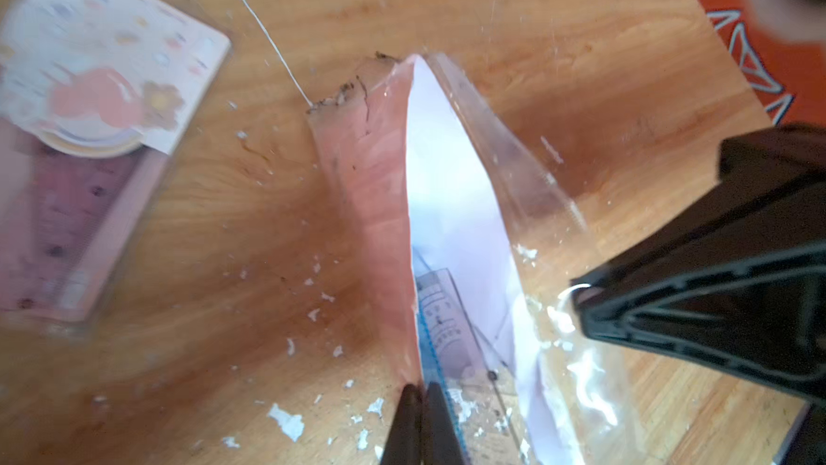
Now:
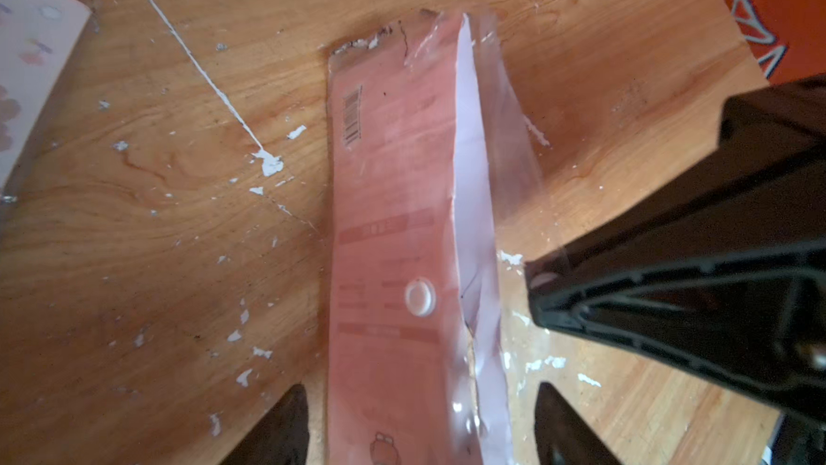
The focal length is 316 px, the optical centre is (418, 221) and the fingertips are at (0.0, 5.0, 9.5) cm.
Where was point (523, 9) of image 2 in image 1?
[544, 52]
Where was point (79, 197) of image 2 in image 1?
[212, 167]
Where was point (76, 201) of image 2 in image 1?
[210, 170]
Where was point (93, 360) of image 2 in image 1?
[212, 283]
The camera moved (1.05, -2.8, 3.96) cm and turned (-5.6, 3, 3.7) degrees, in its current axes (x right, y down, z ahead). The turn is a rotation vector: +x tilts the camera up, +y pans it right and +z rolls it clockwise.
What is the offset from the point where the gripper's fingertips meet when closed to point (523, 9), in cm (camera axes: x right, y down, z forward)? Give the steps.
Match in image 1: (544, 52)
Lens distortion: small
Corrected for the turn = (544, 52) rotated by (5.6, -3, -3.7) degrees = (520, 6)
Shift in x = 520 - 523 = -3 px, too small to triangulate
Depth by eye ≈ 24.6 cm
Right of the camera ≈ 8.2 cm
Down from the camera ≈ -15.5 cm
From the fingertips = (right, down, depth) - fingertips = (8.2, -15.5, 24.6) - (0.0, 5.0, 9.5) = (8.2, -20.5, 15.1) cm
Between the fingers? no
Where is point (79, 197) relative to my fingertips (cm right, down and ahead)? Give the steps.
Match in image 1: (212, 167)
Lens distortion: small
Corrected for the turn = (212, 167) rotated by (5.6, -3, -3.7) degrees = (179, 147)
Shift in x = 179 - 79 = 100 px
Pixels from centre = 179 - 418 = -239 px
Depth = (focal length * move right - pixels from centre * move ahead) / shift = (316 * 1.05 - (-239) * 3.96) / 100 = (331.8 - (-946.44)) / 100 = 1278.24 / 100 = 12.8 cm
Right of the camera = (x - centre x) * depth / focal length = (79 - 418) * 12.8 / 316 = -13.7 cm
Down from the camera = (y - centre y) * depth / focal length = (197 - 221) * 12.8 / 316 = -1.0 cm
From the fingertips = (right, down, depth) - fingertips = (-13.7, -1.0, 12.8) - (0.0, 5.0, 9.5) = (-13.7, -6.0, 3.3) cm
Between the fingers? no
